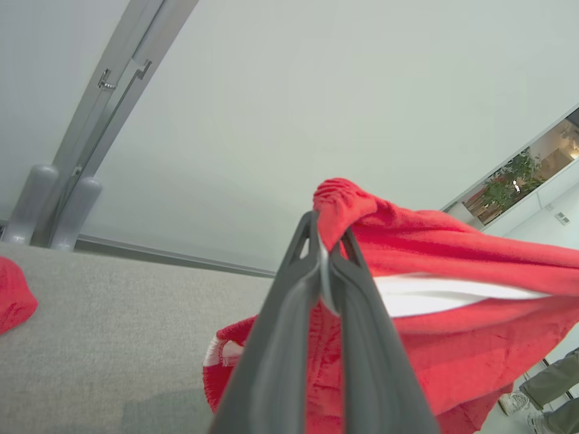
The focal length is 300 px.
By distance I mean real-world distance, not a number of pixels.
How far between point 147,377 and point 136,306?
71 mm

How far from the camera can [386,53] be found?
0.503m

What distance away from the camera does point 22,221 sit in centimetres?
52.7

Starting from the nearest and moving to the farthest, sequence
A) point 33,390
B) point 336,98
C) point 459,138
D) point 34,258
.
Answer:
point 33,390 < point 34,258 < point 336,98 < point 459,138

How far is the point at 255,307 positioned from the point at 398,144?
0.517 metres

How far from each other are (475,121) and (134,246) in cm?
87.6

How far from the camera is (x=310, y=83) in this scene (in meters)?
0.513

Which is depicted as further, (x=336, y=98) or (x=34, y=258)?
(x=336, y=98)

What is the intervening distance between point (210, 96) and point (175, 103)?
0.057m

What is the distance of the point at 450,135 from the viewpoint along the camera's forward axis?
0.708 meters

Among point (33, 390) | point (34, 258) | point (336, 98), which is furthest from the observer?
point (336, 98)

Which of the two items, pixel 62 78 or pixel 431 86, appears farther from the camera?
pixel 431 86

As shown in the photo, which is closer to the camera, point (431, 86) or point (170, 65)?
point (170, 65)

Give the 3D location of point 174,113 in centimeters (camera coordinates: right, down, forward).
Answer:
(-19.1, -17.3, 49.3)

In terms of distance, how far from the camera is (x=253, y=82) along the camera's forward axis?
1.594ft

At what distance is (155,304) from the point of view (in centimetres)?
32.2

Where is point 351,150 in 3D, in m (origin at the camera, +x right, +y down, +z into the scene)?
(0.145, -0.154, 0.666)

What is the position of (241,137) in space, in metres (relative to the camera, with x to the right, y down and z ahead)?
(-0.091, -0.153, 0.565)

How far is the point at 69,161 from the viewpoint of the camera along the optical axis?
506mm

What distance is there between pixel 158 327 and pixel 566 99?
1.075 metres

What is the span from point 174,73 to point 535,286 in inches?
19.54

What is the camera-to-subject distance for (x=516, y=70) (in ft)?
1.972

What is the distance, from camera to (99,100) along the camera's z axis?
44.5cm
